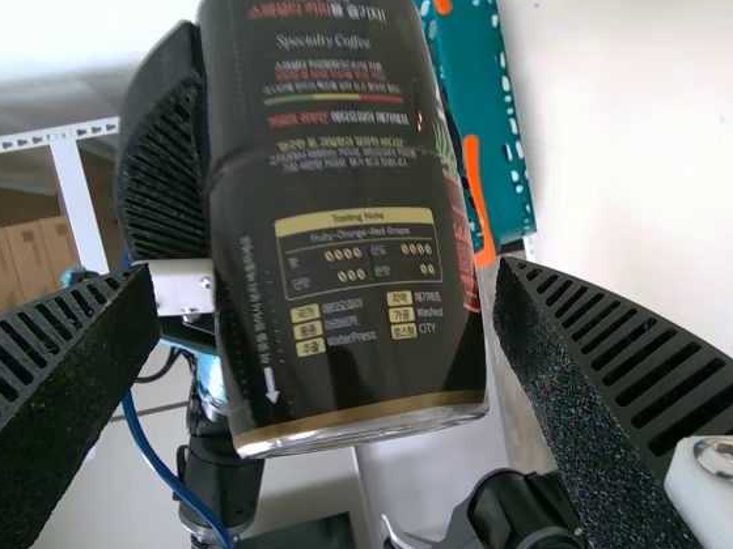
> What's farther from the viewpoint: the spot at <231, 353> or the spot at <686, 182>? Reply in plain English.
Checking the spot at <231, 353> against the spot at <686, 182>, the farther from the camera turns out to be the spot at <686, 182>.
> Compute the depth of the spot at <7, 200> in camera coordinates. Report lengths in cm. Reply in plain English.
The estimated depth of the spot at <7, 200> from the camera is 114.4cm.
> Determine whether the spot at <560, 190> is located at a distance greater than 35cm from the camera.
yep
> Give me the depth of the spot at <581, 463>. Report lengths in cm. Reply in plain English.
In this image, the depth of the spot at <581, 463> is roughly 8.3cm.
